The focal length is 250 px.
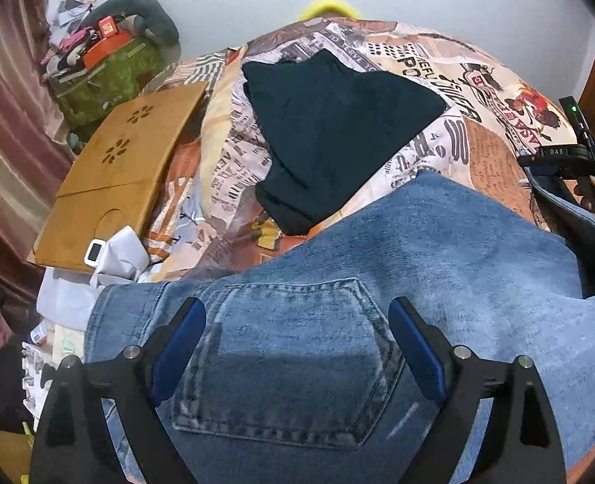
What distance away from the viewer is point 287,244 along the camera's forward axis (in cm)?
27.0

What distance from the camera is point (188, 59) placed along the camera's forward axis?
2.253 ft

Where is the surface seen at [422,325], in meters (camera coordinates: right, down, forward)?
(0.048, 0.032, 0.084)

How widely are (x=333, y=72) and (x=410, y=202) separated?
0.342m

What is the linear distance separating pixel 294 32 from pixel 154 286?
621 millimetres

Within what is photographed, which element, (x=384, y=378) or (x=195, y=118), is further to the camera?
(x=195, y=118)

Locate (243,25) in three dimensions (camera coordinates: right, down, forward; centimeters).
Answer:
(-30.0, -118.5, 96.6)

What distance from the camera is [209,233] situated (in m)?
0.267

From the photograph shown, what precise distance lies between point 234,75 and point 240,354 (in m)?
0.539

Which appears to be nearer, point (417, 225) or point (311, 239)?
point (417, 225)

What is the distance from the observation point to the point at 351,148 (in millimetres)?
276

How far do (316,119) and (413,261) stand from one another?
26.9 centimetres

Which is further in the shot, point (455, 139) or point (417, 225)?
point (455, 139)

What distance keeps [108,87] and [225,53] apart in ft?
2.423

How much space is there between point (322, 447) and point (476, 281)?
13.6 cm

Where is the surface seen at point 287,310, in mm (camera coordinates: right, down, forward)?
(-6, 43, 154)

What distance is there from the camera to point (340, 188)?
0.847 ft

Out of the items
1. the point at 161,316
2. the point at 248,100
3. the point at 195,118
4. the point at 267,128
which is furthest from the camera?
the point at 195,118

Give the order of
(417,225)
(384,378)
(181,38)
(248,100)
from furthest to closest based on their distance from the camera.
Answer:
(181,38)
(248,100)
(417,225)
(384,378)

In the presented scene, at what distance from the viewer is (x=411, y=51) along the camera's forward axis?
41.0cm

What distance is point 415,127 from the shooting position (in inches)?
9.38

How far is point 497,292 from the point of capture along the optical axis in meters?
0.126

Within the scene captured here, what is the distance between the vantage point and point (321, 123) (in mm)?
325
